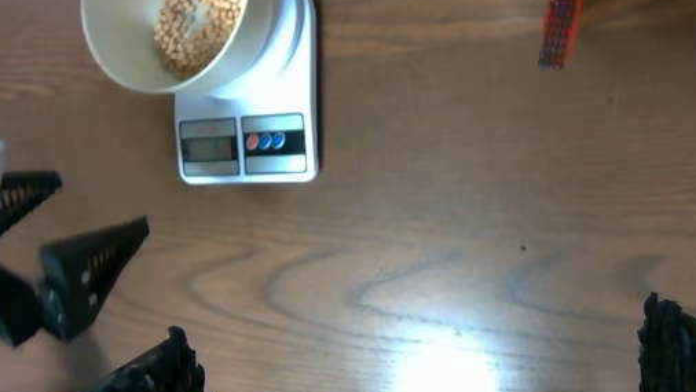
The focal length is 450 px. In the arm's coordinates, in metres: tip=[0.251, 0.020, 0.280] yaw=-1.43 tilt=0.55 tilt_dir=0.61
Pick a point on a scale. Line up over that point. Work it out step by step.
Scale: pixel (246, 134)
Going straight down, the gripper lands at: (498, 257)
Gap right in the image ≈ -0.232 m
Gap up in the image ≈ 0.112 m
Image right, in the arm's axes = (cos(yaw), sin(yaw)) = (cos(-1.43), sin(-1.43)) = (0.140, -0.990)
Image up, in the arm's axes = (-sin(yaw), cos(yaw)) = (0.990, 0.140)
Move = gap right × image right + gap up × image up = -0.232 × (0.140, -0.990) + 0.112 × (0.990, 0.140) = (0.078, 0.245) m
Goal = tip + move = (0.251, 0.020) + (0.078, 0.245) = (0.329, 0.265) m
Distance to move = √(0.078² + 0.245²) = 0.257 m
Lined up before the move (within 0.02 m)? 0.257 ≥ 0.02, so no
